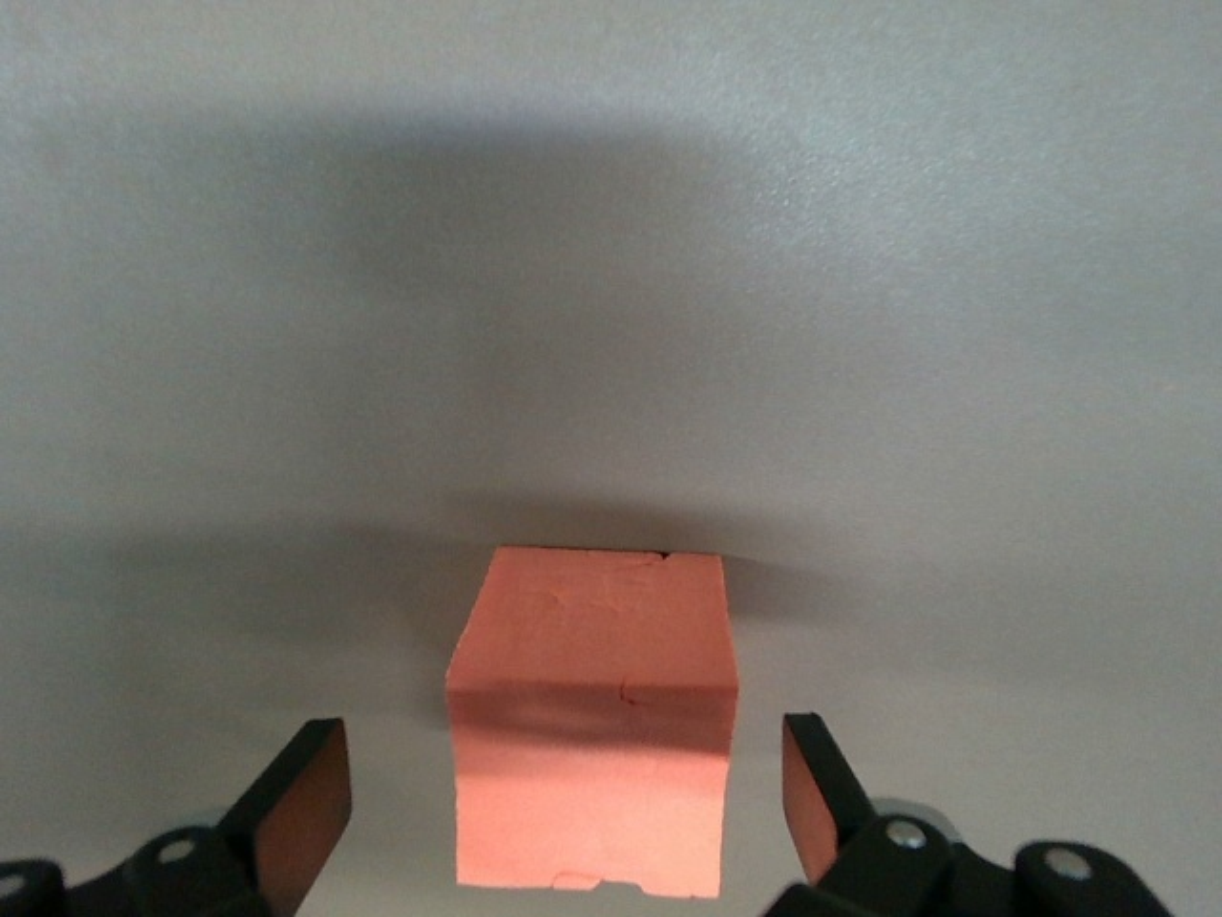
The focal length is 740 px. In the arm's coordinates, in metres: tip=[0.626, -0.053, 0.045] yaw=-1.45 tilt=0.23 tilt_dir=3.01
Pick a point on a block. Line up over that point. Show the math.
Block: at (592, 679)
Spot straight below the gripper: (567, 730)
Gap right in the image ≈ 0.007 m
Gap up in the image ≈ 0.019 m
Image right, in the arm's axes = (cos(yaw), sin(yaw)) = (cos(-1.45), sin(-1.45)) = (0.121, -0.993)
Image up, in the arm's axes = (-sin(yaw), cos(yaw)) = (0.993, 0.121)
Move = gap right * image right + gap up * image up = 0.007 * (0.121, -0.993) + 0.019 * (0.993, 0.121) = (0.020, -0.005) m
Goal = tip + move = (0.626, -0.053) + (0.020, -0.005) = (0.646, -0.058) m
Distance to move = sqrt(0.020^2 + (-0.005)^2) = 0.021 m
Lined up to begin with (within 0.02 m)? 0.021 >= 0.02, so no
